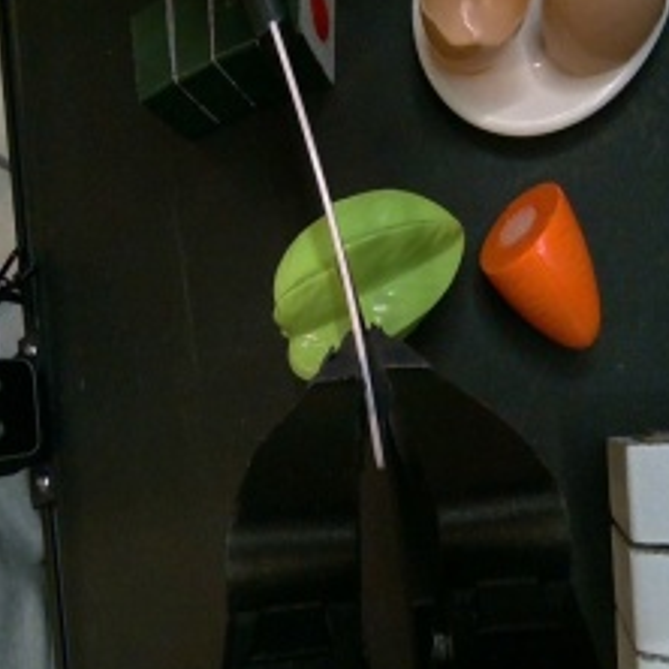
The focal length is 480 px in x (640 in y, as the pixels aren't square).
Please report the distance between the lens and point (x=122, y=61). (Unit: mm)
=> 287 millimetres
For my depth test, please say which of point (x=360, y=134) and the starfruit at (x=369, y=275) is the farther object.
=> Point (x=360, y=134)
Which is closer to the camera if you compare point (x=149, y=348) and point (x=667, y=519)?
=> Point (x=667, y=519)
